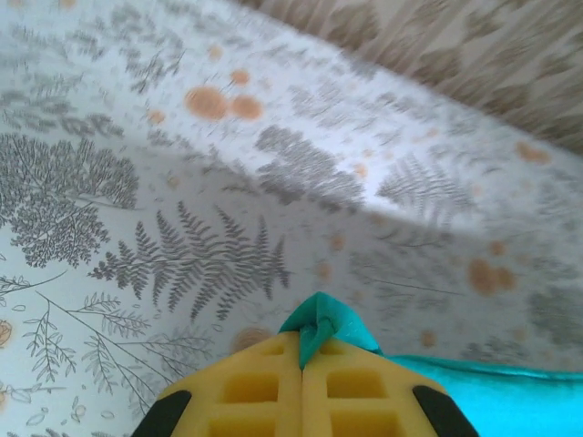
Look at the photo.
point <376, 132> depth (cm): 43.4
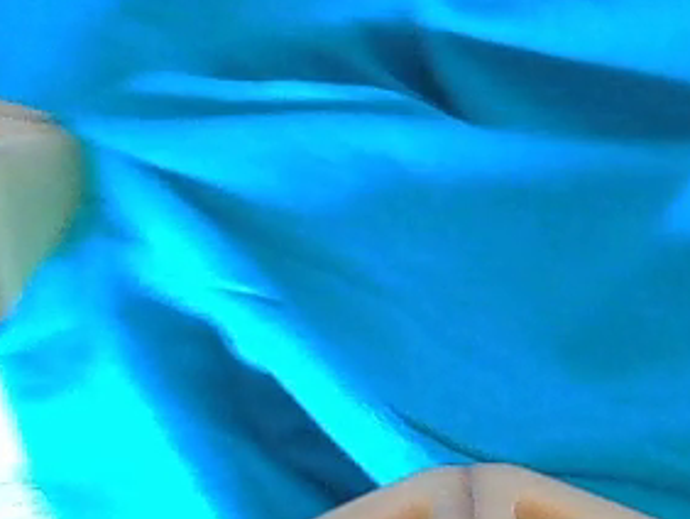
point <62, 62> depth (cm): 28.7
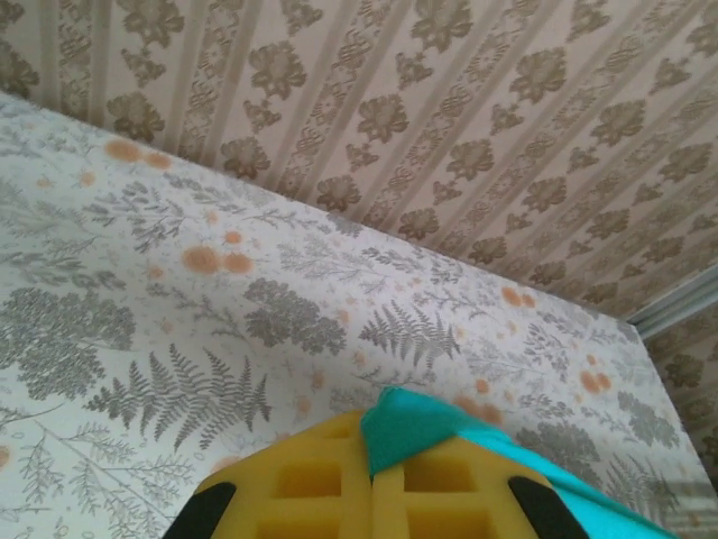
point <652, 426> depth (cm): 70.5
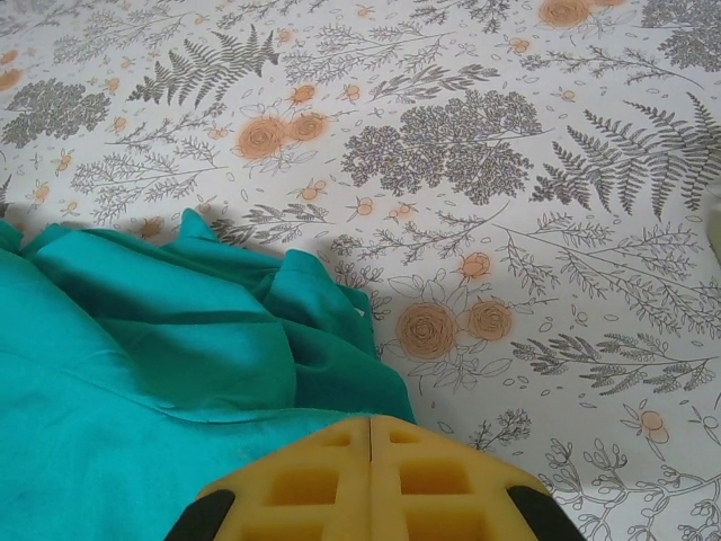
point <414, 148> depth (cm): 34.6
